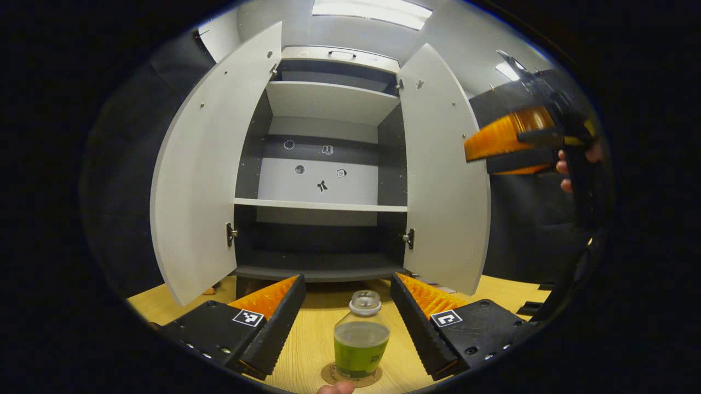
The camera sees the tall cabinet at pixel column 323, row 180 at a depth of 66.4 cm.
The distance from the camera to the point at column 466, row 266 is 24.2 cm.
In the depth comparison of the point at column 477, row 105 and the point at column 262, row 278, the closer one is the point at column 262, row 278.
The real-world distance between the tall cabinet at pixel column 323, row 180 and the point at column 437, row 92 is approximately 52.0 cm.
